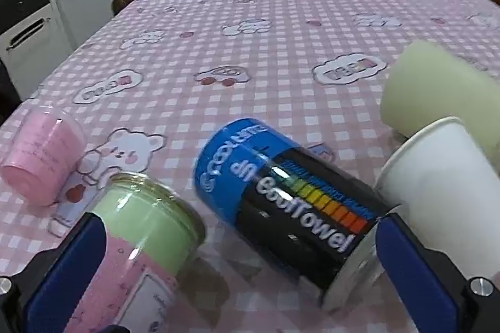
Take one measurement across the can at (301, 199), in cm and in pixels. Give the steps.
Actual size ≈ 5.7 cm
Edges: (257, 250), (331, 165)
Size in pixels = √((331 − 257)² + (250 − 165)²) = 113 px
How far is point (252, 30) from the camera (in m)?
0.500
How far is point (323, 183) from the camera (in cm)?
15.3
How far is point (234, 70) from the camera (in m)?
0.400
